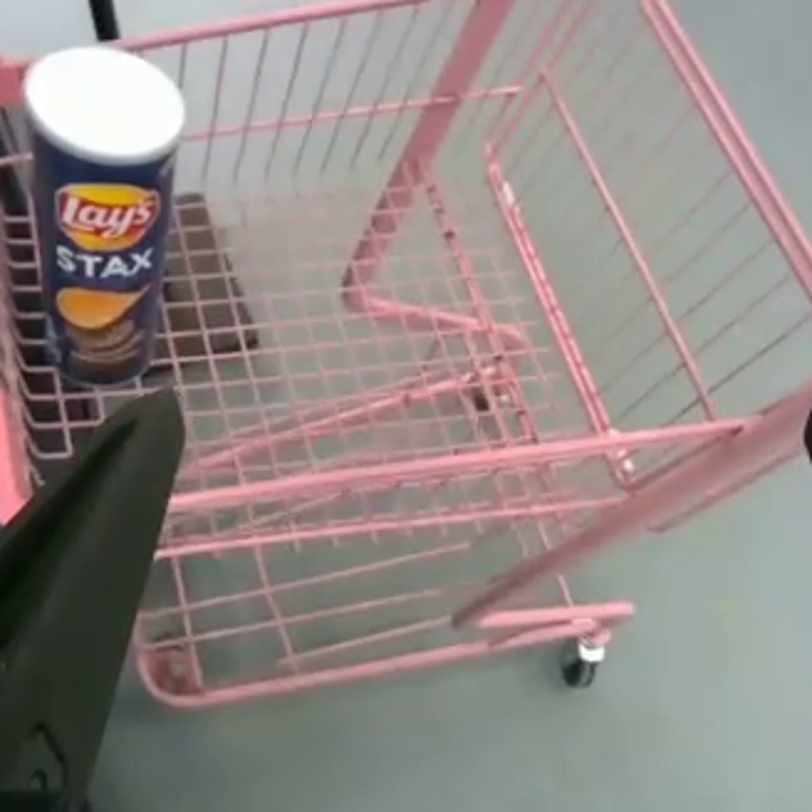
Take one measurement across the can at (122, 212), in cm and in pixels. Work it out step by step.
True size ≈ 6.5 cm
Edge pixels: (36, 220), (170, 209)
Size in pixels = √((170 - 36)² + (220 - 209)²) = 134 px
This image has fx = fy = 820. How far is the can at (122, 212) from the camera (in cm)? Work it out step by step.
Depth = focal length · true size / size in pixels = 820 · 6.5 / 134 = 39.8 cm
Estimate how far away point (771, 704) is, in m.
1.170
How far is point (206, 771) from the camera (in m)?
1.007
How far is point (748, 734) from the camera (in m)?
1.146
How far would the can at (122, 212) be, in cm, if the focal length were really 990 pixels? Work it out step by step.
Depth = focal length · true size / size in pixels = 990 · 6.5 / 134 = 48.0 cm
